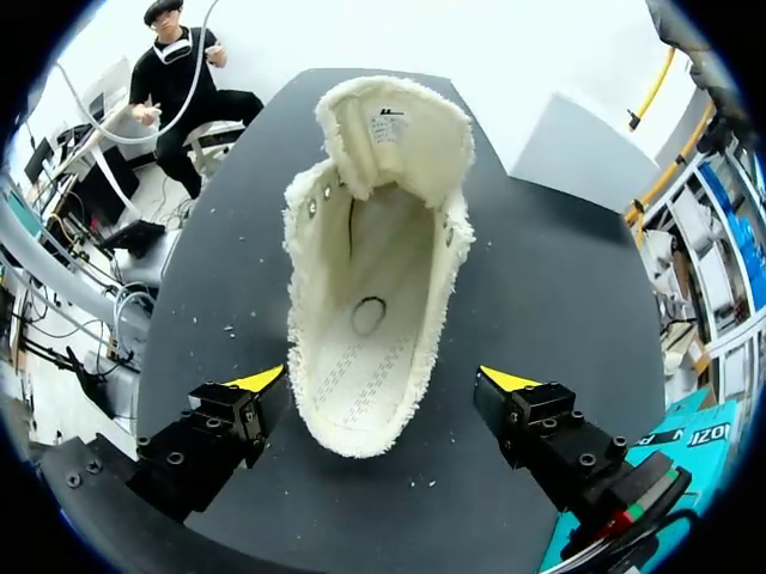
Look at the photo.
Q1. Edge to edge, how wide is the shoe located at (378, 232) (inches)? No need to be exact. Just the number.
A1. 3

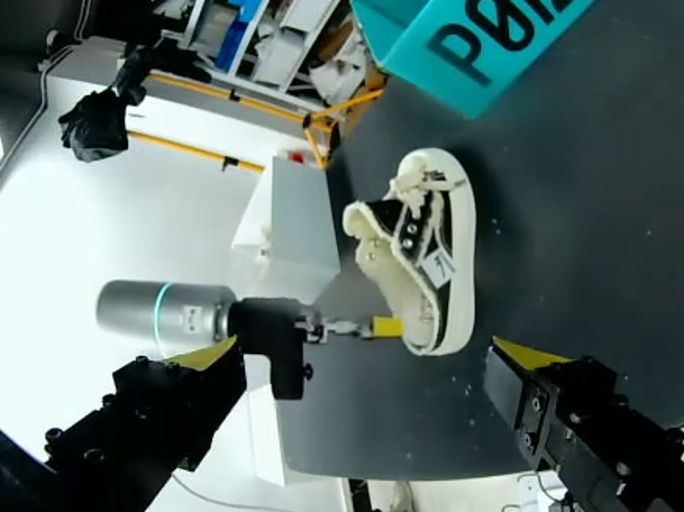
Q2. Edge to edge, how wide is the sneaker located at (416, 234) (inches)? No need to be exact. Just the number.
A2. 5

